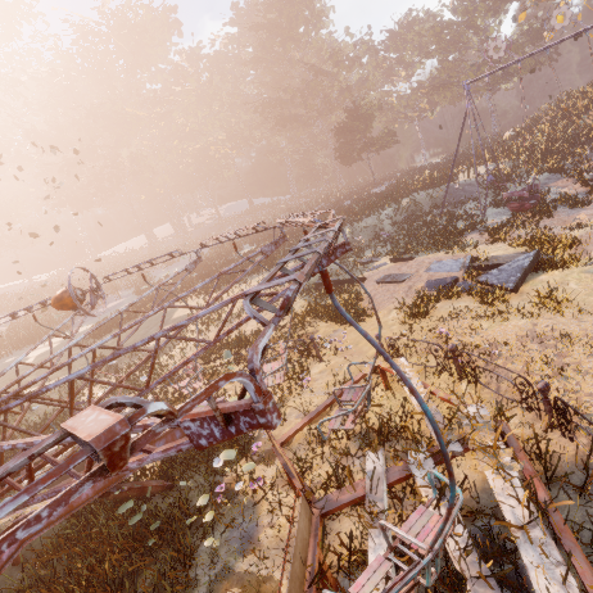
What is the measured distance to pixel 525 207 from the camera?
56.6 ft

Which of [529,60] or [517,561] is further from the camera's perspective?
[529,60]

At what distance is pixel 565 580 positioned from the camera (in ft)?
10.5

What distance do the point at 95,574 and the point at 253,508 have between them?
2388 millimetres

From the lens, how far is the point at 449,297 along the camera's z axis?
38.1 feet

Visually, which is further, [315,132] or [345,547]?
[315,132]

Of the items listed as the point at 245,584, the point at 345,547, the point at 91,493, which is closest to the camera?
the point at 345,547

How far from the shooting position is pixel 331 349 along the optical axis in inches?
436

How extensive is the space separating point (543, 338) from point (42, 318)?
36.5m

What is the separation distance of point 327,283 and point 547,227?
15576mm

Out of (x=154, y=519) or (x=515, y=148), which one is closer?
(x=154, y=519)

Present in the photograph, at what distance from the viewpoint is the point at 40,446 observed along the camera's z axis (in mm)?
1127

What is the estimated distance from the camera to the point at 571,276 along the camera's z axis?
10.3 m

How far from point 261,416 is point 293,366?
30.1 feet

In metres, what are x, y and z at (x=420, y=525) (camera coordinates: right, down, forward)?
(1.11, 2.02, 3.63)

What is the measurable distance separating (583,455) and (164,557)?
20.1 ft

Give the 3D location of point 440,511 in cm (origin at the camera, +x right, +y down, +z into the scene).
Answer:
(155, 229, 436)

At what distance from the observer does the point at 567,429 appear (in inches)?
208

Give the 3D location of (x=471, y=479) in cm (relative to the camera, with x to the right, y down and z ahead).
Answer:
(241, 248, 554)

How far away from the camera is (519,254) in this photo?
13.1 meters

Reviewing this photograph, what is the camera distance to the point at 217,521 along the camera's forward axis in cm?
672

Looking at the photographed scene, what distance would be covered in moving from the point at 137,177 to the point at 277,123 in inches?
802

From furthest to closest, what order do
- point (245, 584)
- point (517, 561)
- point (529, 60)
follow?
point (529, 60) → point (245, 584) → point (517, 561)
